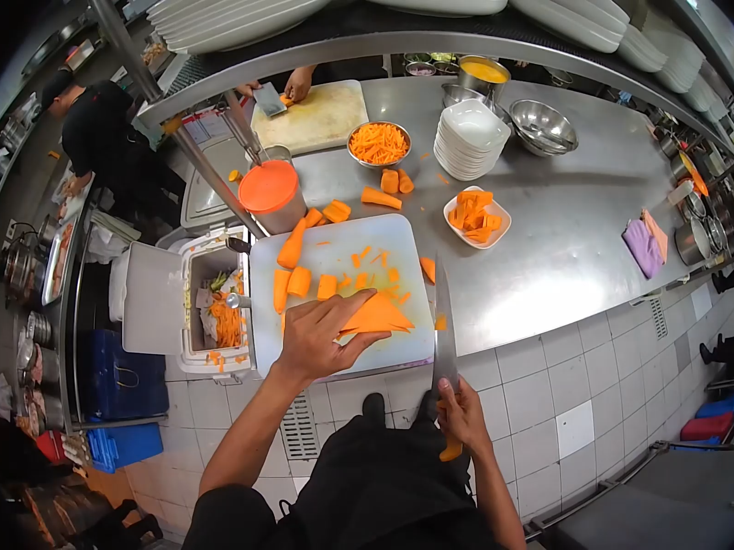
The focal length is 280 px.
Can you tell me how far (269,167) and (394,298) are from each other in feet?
1.332

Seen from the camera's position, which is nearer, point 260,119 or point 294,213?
point 294,213

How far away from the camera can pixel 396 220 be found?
0.656 m

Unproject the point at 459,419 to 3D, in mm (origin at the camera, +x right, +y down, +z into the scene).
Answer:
(138, 218, 372)

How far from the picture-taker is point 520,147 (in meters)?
0.782

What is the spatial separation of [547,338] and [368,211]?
129.9 centimetres

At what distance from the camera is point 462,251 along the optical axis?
67.0 centimetres

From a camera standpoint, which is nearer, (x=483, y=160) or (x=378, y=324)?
(x=378, y=324)

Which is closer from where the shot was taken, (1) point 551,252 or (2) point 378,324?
(2) point 378,324

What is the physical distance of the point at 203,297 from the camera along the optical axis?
958mm

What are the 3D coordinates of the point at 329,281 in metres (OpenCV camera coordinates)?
(-0.078, 0.014, 0.589)

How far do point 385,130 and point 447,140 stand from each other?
0.168m

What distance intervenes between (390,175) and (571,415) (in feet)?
5.411

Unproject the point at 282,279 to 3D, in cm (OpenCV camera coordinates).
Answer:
(-18.5, 0.9, 59.9)

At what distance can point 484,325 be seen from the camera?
60.4 centimetres

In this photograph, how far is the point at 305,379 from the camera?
30.7cm

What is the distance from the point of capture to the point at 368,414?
123.2 centimetres

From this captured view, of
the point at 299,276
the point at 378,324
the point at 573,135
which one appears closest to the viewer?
the point at 378,324

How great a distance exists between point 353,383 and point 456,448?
96.6 centimetres

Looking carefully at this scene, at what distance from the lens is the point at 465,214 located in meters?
0.651

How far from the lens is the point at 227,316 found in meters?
0.938

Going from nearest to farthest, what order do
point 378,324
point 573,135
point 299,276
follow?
point 378,324, point 299,276, point 573,135

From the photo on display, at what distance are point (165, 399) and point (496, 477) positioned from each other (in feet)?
6.214
